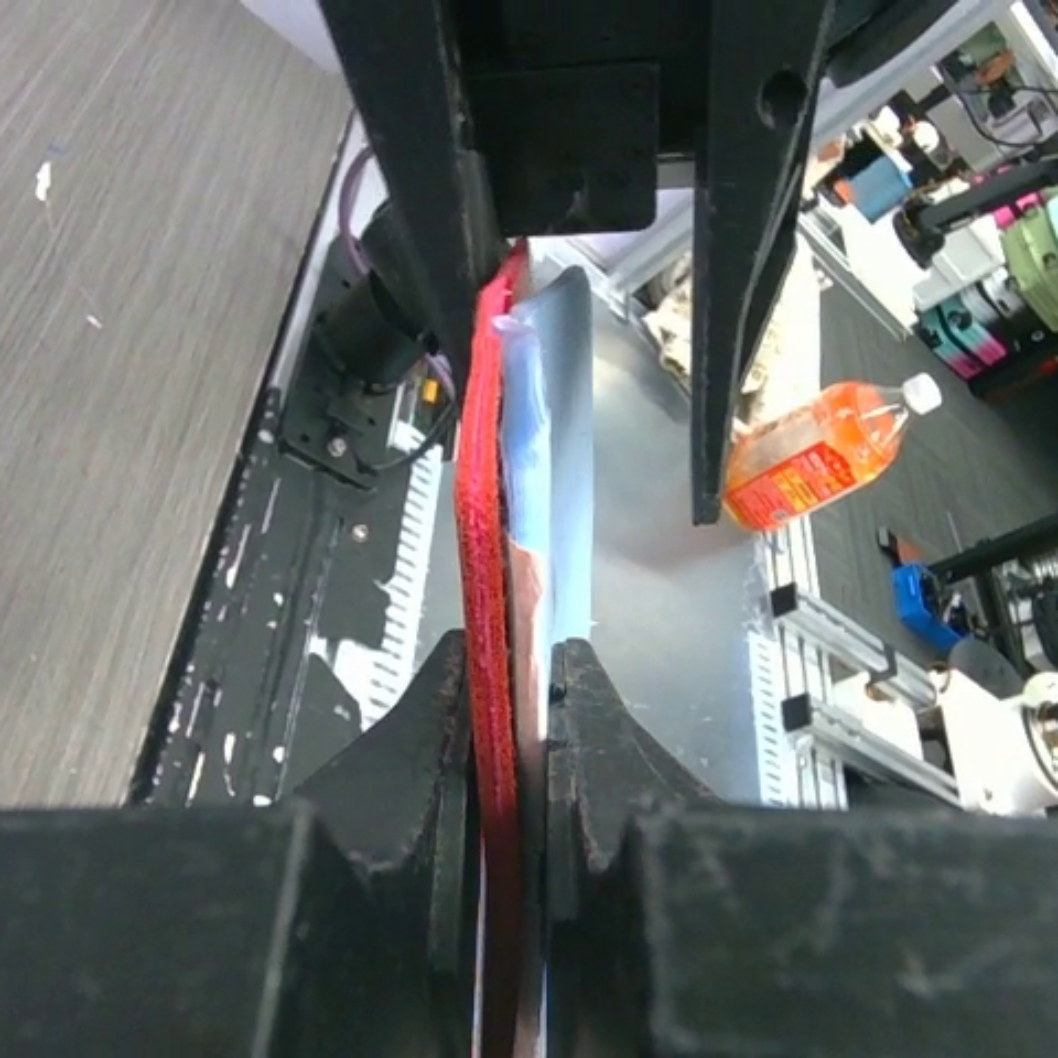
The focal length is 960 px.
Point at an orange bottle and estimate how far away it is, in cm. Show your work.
Pixel: (823, 450)
Edges: (807, 404), (855, 488)
Span in pixels = sqrt((855 - 807)^2 + (488 - 404)^2) = 97 px
Physical span ≈ 8.4 cm
Distance = focal length * physical span / span in pixels = 960 * 8.4 / 97 = 83.1 cm
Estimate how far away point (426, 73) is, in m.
0.164
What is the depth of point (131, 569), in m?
0.466
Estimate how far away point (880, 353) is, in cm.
137.3
